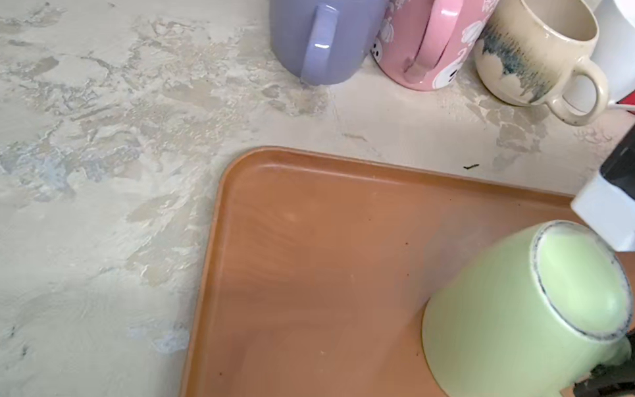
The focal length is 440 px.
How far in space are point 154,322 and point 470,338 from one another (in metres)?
0.166

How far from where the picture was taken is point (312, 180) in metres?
0.315

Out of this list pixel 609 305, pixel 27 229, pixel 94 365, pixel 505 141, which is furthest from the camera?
pixel 505 141

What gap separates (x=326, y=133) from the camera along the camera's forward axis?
0.343 meters

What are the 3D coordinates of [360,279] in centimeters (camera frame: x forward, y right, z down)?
(28.4, 2.9, 4.8)

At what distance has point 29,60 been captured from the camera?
0.327 metres

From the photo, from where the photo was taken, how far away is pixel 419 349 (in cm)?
26.8

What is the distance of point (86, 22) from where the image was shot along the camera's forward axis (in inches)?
13.84

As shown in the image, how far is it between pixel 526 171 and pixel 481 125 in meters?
0.056

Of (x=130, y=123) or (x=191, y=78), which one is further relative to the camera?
(x=191, y=78)

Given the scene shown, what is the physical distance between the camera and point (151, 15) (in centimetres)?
36.6

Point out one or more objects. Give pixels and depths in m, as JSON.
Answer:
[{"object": "mug", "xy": [515, 323], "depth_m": 0.193}]

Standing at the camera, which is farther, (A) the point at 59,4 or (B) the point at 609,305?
(A) the point at 59,4

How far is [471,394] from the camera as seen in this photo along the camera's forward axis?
9.38 inches

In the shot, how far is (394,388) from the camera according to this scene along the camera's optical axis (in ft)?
0.838

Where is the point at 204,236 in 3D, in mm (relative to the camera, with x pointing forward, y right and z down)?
(287, -63, 21)

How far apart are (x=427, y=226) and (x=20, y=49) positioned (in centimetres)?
28.7

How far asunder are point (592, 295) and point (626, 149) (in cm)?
7.7
